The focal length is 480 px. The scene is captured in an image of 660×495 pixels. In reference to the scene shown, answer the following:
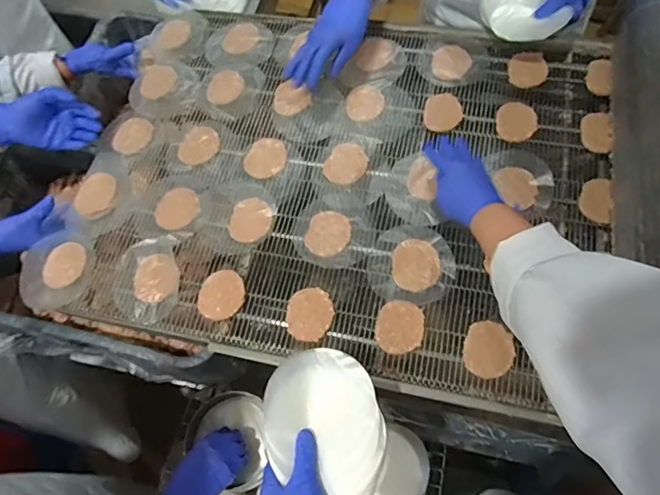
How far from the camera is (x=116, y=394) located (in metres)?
1.181

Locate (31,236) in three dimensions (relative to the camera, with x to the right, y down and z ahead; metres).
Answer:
(-0.467, -0.017, 0.771)

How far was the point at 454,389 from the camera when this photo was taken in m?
0.598

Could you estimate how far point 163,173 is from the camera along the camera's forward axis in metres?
0.773

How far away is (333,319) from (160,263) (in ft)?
0.890

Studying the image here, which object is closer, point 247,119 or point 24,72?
point 247,119

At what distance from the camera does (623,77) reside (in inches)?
26.28

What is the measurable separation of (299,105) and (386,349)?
0.433m

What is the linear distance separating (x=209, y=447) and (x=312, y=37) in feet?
2.099

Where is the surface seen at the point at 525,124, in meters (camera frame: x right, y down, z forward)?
(0.306, -0.193, 0.734)

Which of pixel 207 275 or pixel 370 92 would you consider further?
pixel 370 92

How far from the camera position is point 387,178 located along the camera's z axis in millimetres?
733

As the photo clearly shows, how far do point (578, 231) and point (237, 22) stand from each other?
692 millimetres

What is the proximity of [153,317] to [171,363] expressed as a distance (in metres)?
0.128

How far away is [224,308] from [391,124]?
392mm

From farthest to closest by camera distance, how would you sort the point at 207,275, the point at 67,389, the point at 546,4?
the point at 67,389 > the point at 546,4 > the point at 207,275

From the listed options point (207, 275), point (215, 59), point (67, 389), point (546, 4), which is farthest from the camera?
point (67, 389)

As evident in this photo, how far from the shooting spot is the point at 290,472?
495 millimetres

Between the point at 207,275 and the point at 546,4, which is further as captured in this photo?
the point at 546,4

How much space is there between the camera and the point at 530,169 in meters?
0.697

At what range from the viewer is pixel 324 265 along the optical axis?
68.2 centimetres

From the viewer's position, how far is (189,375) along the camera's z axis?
0.832m

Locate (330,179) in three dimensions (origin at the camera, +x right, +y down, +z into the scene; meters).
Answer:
(0.001, -0.106, 0.738)
